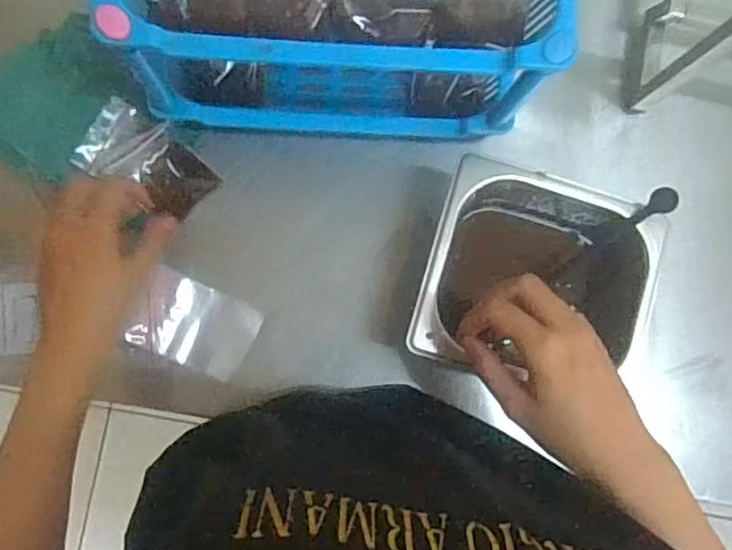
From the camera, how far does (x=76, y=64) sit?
0.567 meters

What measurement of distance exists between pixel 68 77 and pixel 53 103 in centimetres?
2.6

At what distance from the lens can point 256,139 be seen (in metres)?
0.590

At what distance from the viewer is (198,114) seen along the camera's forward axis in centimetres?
56.9

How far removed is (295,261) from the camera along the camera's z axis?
0.591m

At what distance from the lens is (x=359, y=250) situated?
588 mm

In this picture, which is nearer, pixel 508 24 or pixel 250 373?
pixel 508 24

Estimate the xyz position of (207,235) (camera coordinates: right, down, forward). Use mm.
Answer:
(-141, -35, 581)

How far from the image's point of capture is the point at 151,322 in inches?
22.18

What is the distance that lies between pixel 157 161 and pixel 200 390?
0.261 m

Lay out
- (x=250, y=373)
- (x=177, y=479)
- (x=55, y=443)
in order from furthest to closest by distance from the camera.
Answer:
1. (x=250, y=373)
2. (x=177, y=479)
3. (x=55, y=443)

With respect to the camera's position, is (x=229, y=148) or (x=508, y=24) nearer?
(x=508, y=24)

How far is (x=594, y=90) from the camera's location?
0.629 metres

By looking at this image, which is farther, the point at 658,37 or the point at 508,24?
the point at 658,37

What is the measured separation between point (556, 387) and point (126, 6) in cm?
35.1

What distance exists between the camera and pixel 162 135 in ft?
1.857

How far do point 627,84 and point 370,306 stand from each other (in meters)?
0.324

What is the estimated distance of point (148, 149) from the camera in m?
0.566

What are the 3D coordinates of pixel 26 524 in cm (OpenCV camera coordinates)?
(-21.1, 15.5, 40.4)

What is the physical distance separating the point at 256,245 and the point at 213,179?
2.78 inches

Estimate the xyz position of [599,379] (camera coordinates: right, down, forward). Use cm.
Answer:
(13.6, 6.1, 37.8)

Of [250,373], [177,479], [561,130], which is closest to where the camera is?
[177,479]

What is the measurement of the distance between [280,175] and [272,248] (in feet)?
0.220
